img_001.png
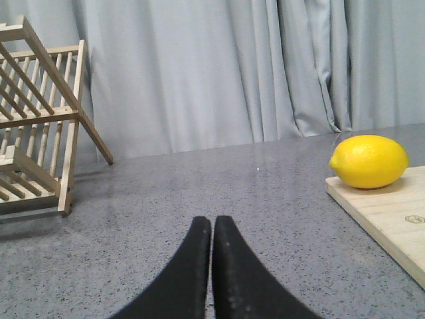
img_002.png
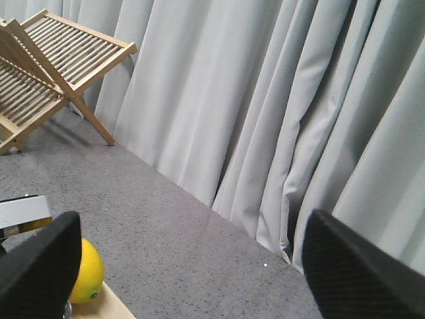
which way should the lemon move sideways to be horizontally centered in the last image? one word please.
Right

